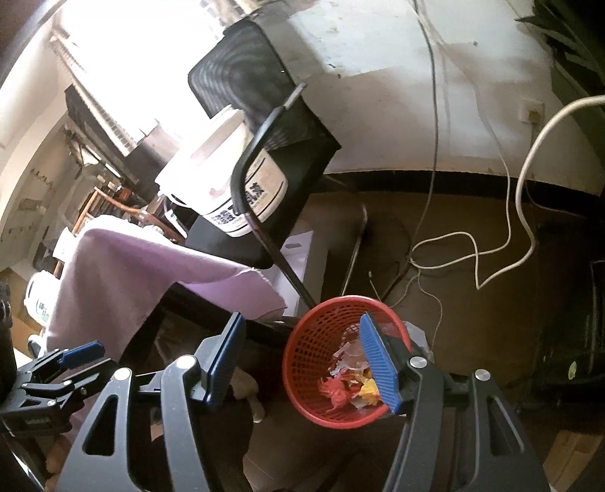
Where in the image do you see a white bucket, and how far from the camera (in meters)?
(227,182), 0.457 meters

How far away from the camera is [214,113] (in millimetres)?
714

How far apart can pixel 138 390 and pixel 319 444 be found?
2.611 feet

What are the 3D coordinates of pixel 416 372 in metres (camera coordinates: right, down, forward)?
(0.039, 0.040, 0.067)

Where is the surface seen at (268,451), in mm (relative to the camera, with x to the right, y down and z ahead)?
(-135, 733, 644)

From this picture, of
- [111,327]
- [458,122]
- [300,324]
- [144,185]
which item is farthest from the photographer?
[144,185]

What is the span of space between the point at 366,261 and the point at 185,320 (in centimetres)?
67.8

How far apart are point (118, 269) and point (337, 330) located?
1.263 ft

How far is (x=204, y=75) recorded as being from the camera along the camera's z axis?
0.58 meters

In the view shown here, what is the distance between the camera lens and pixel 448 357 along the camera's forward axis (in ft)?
1.79

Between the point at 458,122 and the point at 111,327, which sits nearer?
the point at 111,327

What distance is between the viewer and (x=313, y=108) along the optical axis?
2.495 feet

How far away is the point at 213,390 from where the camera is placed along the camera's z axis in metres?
0.06

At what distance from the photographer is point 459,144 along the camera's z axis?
591 mm

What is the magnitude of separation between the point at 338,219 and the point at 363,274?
32.7 cm

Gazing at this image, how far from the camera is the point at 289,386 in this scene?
33.5 cm

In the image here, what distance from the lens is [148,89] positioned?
0.86 meters

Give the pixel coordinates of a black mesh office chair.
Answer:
[246, 80]

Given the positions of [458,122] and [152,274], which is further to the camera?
[458,122]
